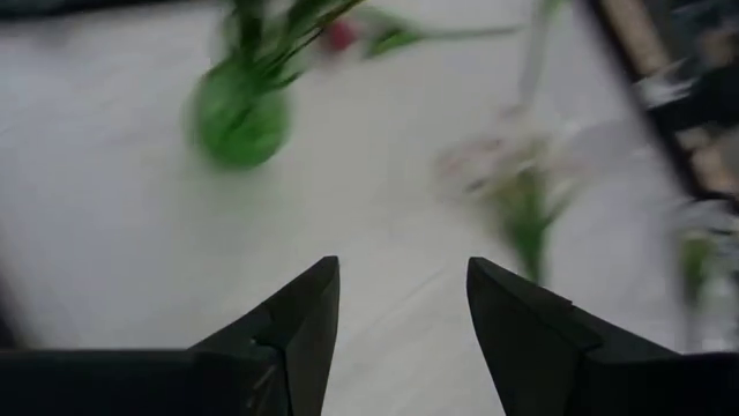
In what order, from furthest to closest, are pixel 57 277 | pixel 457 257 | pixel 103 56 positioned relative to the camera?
pixel 457 257 > pixel 103 56 > pixel 57 277

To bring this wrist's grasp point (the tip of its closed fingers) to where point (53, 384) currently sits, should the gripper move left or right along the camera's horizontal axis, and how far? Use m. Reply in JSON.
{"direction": "left", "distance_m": 0.041}

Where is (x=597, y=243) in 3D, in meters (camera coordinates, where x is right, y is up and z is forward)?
(0.312, -0.044, 0.513)

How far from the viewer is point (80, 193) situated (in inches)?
10.42

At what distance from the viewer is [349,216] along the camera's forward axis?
35.6 centimetres

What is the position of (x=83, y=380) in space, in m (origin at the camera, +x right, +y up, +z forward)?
(-0.028, -0.016, 0.036)

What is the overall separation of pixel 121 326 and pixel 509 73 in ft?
1.72

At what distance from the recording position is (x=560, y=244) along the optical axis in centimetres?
47.9

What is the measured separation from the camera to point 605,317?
484mm

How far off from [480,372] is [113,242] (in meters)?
0.35

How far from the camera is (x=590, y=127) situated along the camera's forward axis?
57.3 centimetres

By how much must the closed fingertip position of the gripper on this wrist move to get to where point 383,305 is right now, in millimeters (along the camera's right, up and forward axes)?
(1, -69, 240)

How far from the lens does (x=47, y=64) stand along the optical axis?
0.27 m

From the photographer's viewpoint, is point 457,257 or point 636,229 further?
point 636,229

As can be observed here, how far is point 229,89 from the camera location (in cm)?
23.0

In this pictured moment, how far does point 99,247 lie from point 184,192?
6.9 cm

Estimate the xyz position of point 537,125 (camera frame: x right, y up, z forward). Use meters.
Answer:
(0.229, 0.119, 0.515)

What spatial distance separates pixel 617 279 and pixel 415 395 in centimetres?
35.4

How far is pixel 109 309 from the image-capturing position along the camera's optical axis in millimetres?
257

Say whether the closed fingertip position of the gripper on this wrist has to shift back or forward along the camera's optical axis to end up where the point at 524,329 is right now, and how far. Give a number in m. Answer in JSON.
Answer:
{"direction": "back", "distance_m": 0.036}

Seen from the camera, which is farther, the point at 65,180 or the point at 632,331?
the point at 632,331

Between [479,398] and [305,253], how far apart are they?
228mm

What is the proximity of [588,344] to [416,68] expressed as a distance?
1.395ft

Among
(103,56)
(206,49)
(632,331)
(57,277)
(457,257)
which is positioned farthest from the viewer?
(632,331)

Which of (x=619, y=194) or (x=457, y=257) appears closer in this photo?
(x=457, y=257)

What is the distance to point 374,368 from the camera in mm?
332

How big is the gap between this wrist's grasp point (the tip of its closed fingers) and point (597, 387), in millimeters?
60
